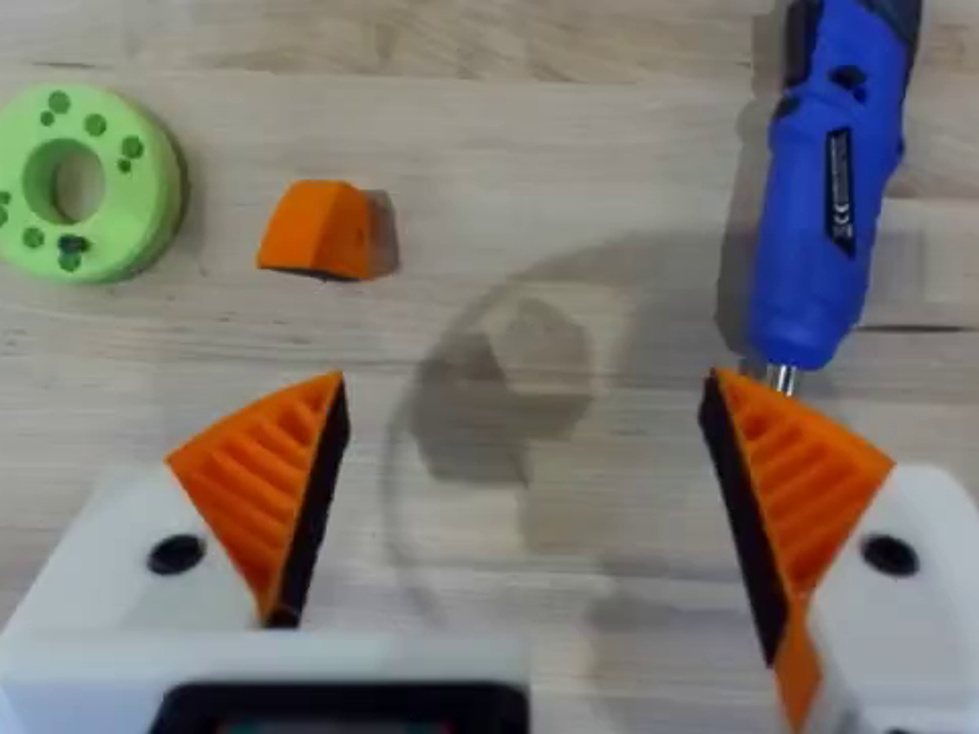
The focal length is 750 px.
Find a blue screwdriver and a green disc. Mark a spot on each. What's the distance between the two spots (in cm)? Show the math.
Blue screwdriver: pixel (853, 37), depth ~ 29.7 cm
Green disc: pixel (64, 121), depth ~ 32.7 cm
Difference across the image ~ 33.3 cm
Depth difference = 32.7 - 29.7 = 3.0 cm
Distance = sqrt(difference across the image**2 + depth difference**2) = sqrt(33.3**2 + 3.0**2) = 33.4 cm
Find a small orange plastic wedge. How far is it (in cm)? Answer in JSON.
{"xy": [317, 243], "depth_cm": 26.3}
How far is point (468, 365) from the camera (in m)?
0.347
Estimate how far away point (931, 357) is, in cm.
33.9
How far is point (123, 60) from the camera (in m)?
0.346
